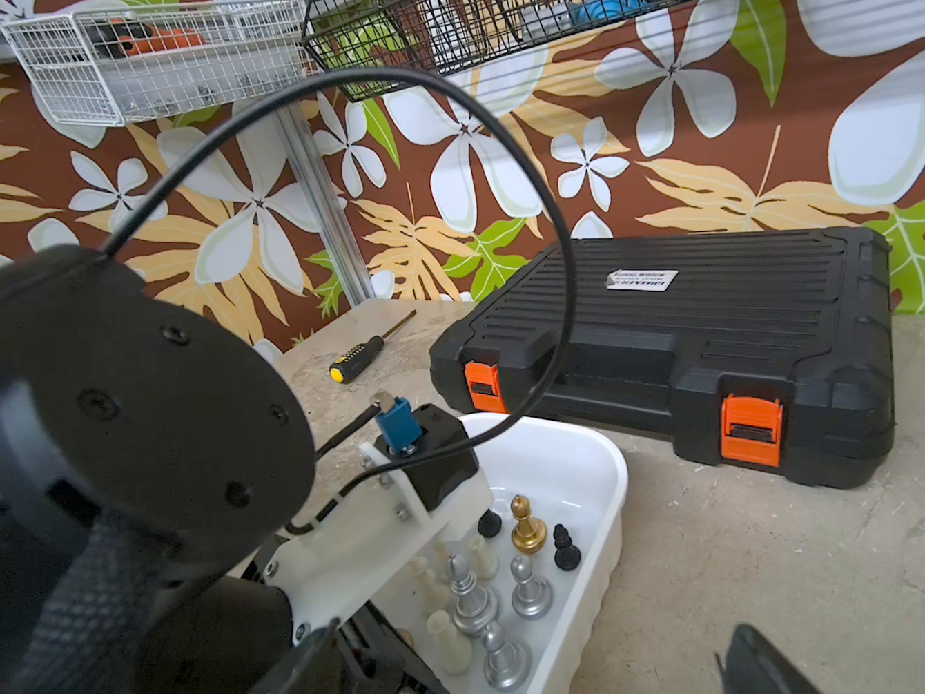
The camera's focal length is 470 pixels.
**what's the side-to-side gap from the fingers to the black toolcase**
right 142 mm

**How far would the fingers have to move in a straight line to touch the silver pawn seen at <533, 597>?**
~201 mm

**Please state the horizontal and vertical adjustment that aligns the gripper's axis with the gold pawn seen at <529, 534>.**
left 1 mm; down 139 mm

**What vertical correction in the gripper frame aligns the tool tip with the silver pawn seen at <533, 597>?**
down 146 mm

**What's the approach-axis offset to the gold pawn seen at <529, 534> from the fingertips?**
~182 mm

